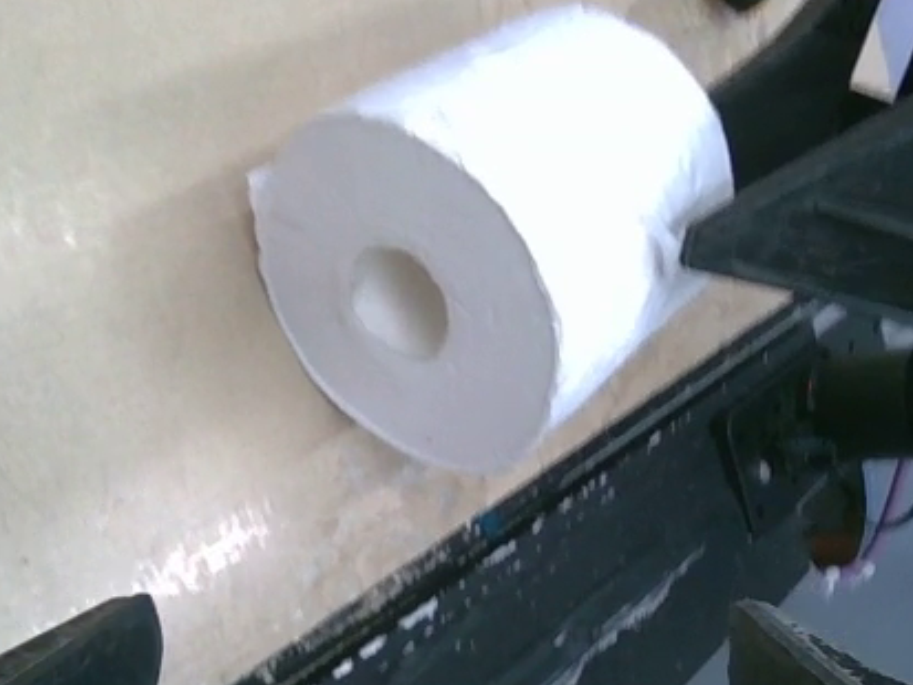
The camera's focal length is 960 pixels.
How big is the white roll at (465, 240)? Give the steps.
Physical size ≈ 14.5 cm
Endpoints: (320, 386), (662, 44)
Size in pixels = √((662 − 320)² + (386 − 44)²) = 484 px
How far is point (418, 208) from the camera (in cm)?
23.9
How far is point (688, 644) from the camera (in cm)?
45.0
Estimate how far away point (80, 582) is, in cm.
25.9
